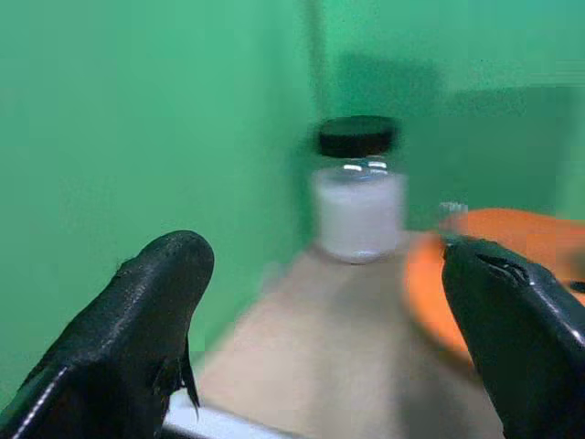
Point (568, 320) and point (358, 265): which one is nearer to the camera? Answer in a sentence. In this photo, of point (568, 320) and point (358, 265), the one closer to the camera is point (568, 320).
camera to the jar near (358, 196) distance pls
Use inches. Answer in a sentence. Seen from the camera, the jar near (358, 196) lies at a depth of 15.6 inches.
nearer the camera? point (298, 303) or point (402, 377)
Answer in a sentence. Of point (402, 377) and point (298, 303), the one nearer the lens is point (402, 377).
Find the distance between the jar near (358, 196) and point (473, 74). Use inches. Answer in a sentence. The estimated distance from point (473, 74) to the jar near (358, 196) is 7.1 inches.
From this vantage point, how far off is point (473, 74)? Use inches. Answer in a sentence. The estimated depth of point (473, 74) from the camera is 15.5 inches.
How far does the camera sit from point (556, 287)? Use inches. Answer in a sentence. Along the camera's viewing axis, point (556, 287) is 2.7 inches out.
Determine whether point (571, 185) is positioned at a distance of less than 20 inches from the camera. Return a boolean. True
